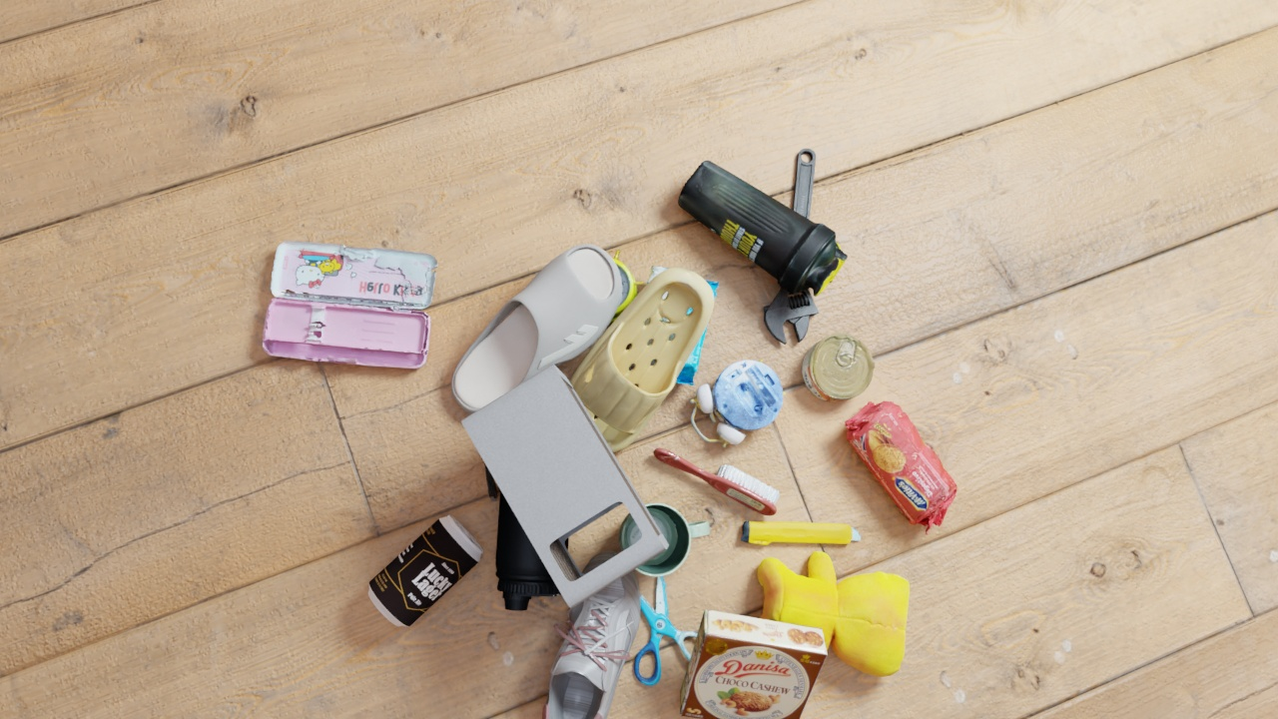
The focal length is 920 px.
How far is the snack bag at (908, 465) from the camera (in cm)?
116.4
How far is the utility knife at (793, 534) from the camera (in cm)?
116.8
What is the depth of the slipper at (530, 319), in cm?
110.8
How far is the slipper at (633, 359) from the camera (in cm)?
109.7
